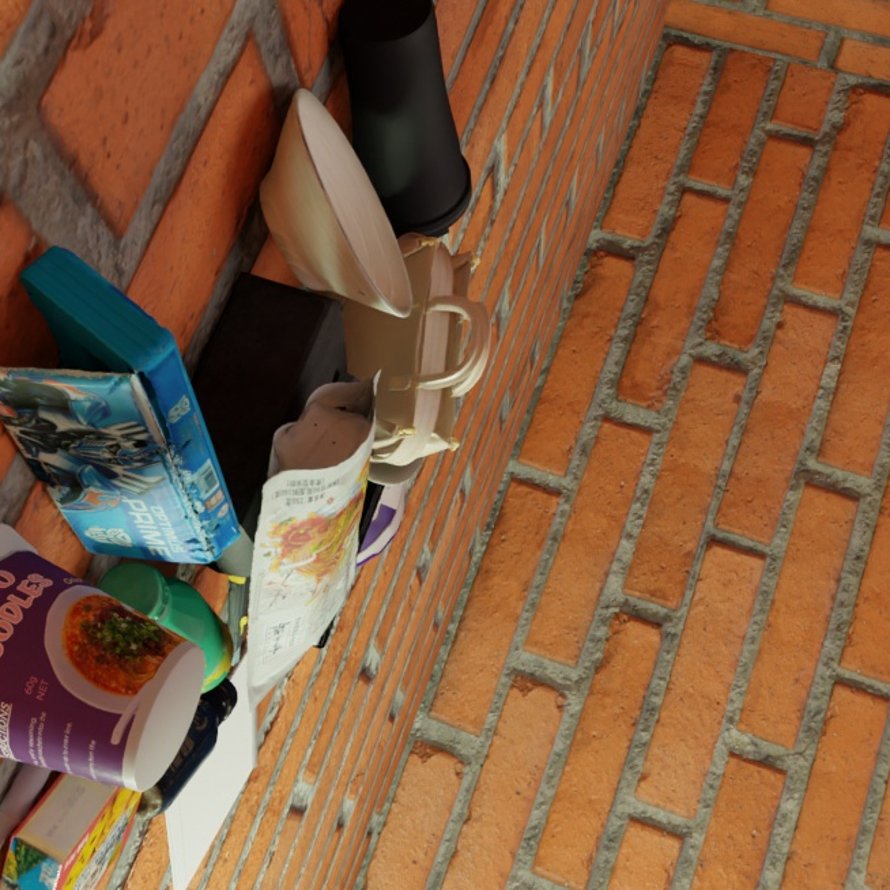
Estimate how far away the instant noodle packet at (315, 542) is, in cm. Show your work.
Endpoints: (324, 384), (281, 679)
True size ≈ 21.4 cm
Size in the image = √((324 − 281)² + (679 − 384)²) = 298 px
Focal length ≈ 1250 px
Distance from the camera = focal length × true size ÷ size in the image = 1250 × 21.4 ÷ 298 = 89.8 cm
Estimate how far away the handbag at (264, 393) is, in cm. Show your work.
Endpoints: (337, 303), (237, 515)
True size ≈ 18.0 cm
Size in the image = √((337 − 237)² + (515 − 303)²) = 234 px
Distance from the camera = focal length × true size ÷ size in the image = 1250 × 18.0 ÷ 234 = 96.2 cm
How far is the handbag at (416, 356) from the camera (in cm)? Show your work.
Endpoints: (407, 236), (407, 466)
True size ≈ 19.0 cm
Size in the image = 466 − 236 = 230 px
Distance from the camera = focal length × true size ÷ size in the image = 1250 × 19.0 ÷ 230 = 103.3 cm
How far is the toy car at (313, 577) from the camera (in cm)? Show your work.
Endpoints: (312, 469), (288, 670)
True size ≈ 19.7 cm
Size in the image = √((312 − 288)² + (670 − 469)²) = 202 px
Distance from the camera = focal length × true size ÷ size in the image = 1250 × 19.7 ÷ 202 = 121.9 cm
